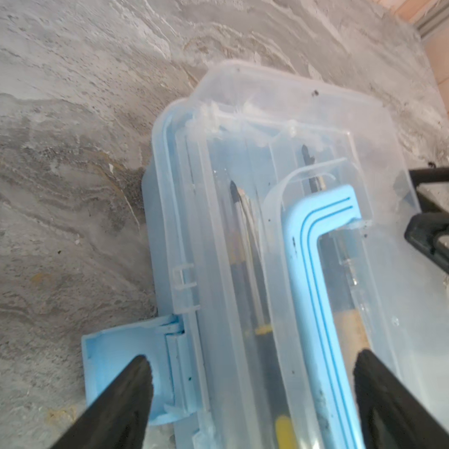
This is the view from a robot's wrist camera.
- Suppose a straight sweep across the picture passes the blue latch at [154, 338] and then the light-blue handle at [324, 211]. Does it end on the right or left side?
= right
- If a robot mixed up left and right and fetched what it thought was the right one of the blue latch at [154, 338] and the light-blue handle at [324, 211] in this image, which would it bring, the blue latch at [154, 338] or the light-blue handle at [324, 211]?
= the blue latch
